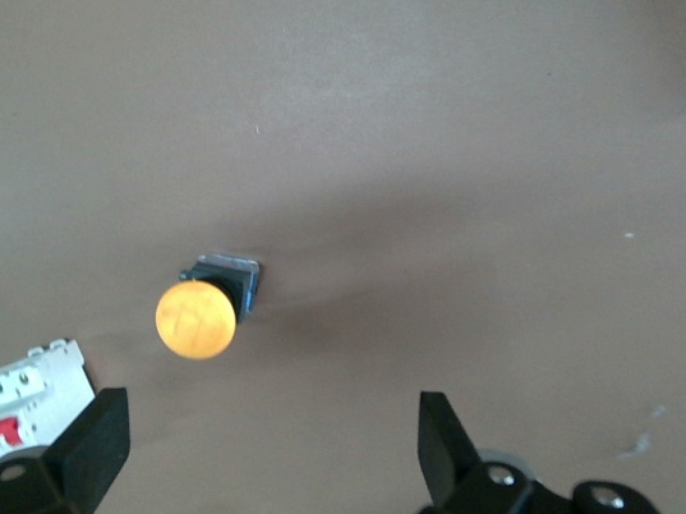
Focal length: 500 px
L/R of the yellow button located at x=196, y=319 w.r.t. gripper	left
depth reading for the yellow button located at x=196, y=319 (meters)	0.237
